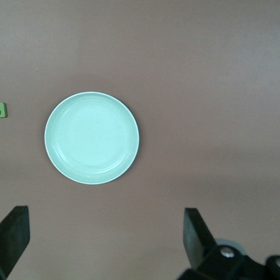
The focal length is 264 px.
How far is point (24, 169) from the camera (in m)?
0.589
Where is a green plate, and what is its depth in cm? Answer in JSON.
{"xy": [91, 138], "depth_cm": 57.3}
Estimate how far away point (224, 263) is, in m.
0.098
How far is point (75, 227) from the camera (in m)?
0.607
